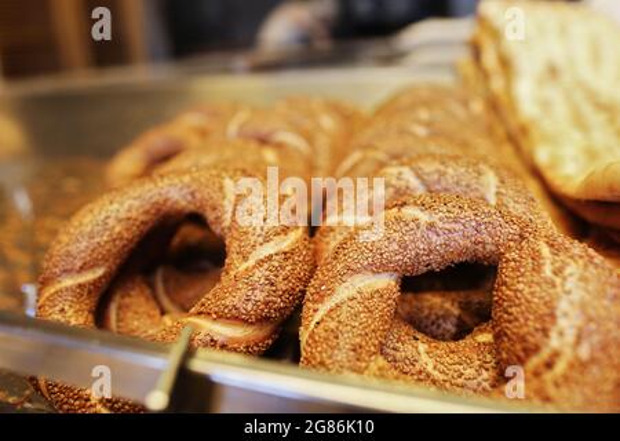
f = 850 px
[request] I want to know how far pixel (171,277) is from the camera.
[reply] The camera is 47.4 cm from pixel (171,277).
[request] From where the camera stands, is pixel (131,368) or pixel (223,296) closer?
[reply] Pixel (131,368) is closer.
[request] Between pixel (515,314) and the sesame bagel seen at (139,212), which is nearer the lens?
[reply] Looks like pixel (515,314).
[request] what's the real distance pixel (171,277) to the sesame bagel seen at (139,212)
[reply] That's roughly 5.2 cm.
